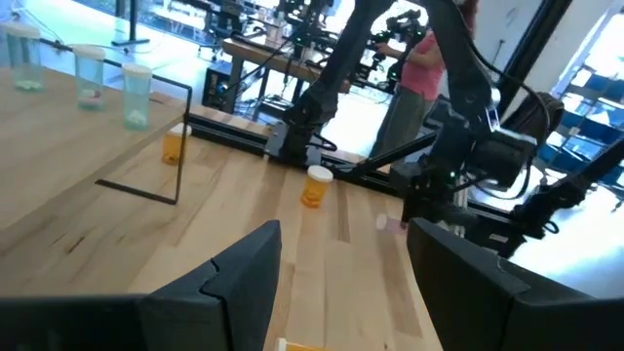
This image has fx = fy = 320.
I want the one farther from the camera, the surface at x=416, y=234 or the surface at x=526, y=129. The surface at x=526, y=129
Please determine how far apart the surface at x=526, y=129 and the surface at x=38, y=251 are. 98.1 in
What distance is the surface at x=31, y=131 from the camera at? 10.5 in
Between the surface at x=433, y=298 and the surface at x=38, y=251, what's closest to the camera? The surface at x=433, y=298
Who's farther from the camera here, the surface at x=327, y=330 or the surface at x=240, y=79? The surface at x=240, y=79
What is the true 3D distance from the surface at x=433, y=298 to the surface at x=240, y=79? 79.3 in
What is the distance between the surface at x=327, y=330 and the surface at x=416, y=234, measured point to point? 12.3 in
